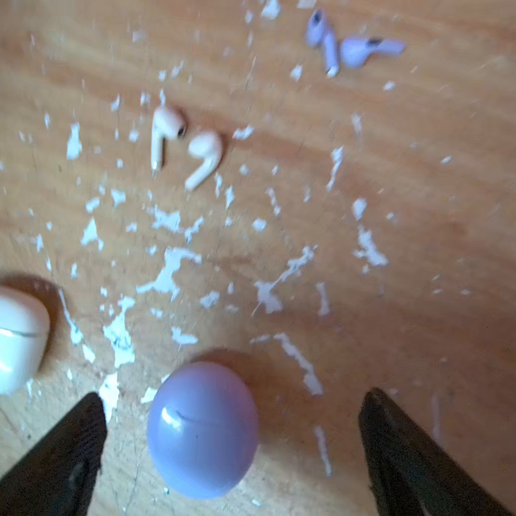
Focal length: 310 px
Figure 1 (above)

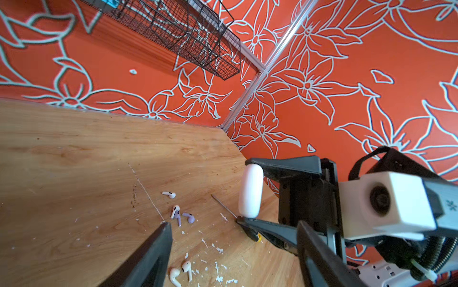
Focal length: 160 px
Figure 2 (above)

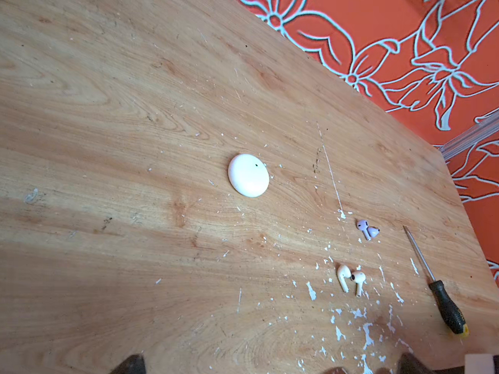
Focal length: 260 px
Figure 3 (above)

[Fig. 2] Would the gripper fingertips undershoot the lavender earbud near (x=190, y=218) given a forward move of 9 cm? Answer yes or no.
yes
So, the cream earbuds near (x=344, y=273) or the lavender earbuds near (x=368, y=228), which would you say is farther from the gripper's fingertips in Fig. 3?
the lavender earbuds
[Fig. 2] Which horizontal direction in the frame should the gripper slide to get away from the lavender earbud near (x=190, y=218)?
right
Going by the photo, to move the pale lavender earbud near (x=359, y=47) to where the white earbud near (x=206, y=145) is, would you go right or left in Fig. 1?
left
